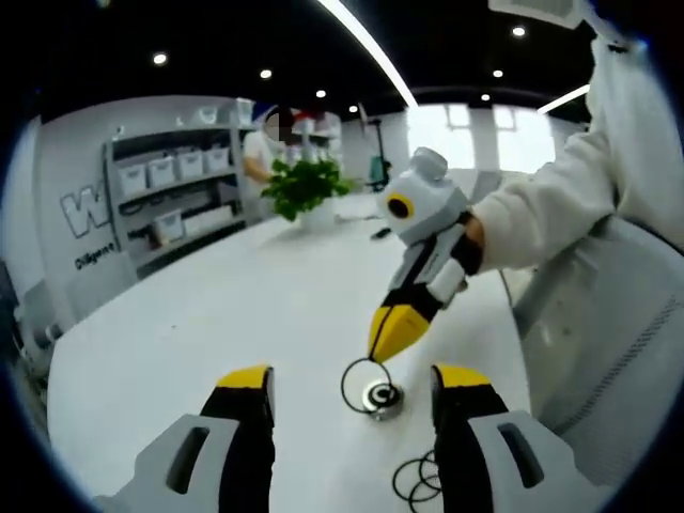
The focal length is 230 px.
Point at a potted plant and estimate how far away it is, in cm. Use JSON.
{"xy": [300, 189], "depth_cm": 76.9}
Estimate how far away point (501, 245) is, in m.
0.20
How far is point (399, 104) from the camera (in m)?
4.23
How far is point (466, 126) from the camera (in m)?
3.84
